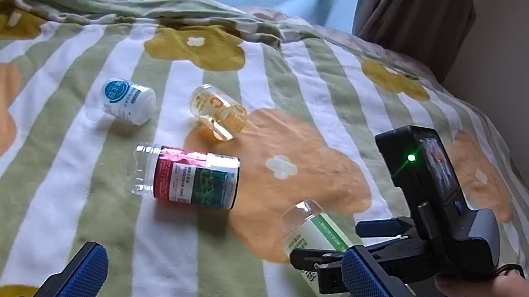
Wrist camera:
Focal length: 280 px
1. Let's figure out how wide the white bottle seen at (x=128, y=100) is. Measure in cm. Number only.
5.9
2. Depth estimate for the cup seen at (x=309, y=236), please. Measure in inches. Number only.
10.2
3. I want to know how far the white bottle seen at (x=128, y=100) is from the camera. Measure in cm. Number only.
37.9
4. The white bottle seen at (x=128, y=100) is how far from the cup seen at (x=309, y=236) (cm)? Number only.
30.1
